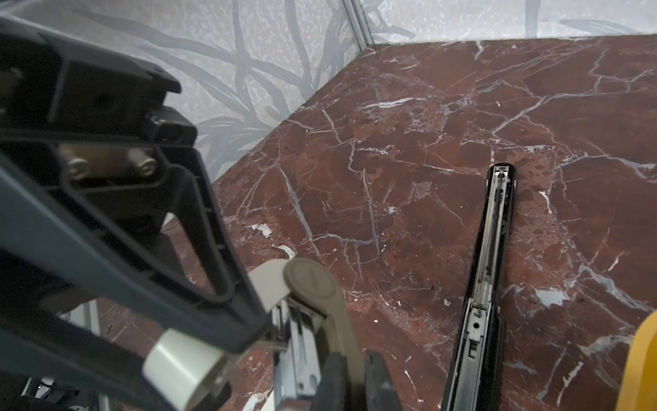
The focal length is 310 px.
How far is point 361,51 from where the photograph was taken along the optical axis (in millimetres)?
775

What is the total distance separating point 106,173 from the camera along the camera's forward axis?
4.18 inches

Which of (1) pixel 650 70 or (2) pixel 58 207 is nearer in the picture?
(2) pixel 58 207

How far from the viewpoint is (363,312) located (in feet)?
0.987

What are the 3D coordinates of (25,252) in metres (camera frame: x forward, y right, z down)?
(0.083, -0.073, 0.010)

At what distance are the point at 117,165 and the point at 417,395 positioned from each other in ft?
0.774

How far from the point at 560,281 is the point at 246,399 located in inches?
11.20

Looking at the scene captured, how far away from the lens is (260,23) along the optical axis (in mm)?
637

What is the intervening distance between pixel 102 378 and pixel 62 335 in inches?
0.67

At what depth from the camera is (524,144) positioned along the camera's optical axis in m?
0.336

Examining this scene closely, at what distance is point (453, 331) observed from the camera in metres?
0.252

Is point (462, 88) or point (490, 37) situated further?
point (490, 37)

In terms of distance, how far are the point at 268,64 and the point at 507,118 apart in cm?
49.5

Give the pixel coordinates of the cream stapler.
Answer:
[307, 287]

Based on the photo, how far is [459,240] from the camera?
0.299m

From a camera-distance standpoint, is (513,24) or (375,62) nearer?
(513,24)

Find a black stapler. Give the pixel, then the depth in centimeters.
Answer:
(487, 273), 24.1 centimeters

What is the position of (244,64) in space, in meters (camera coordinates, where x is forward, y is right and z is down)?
(0.644, -0.169, -0.272)

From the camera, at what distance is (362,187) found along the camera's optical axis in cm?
41.2
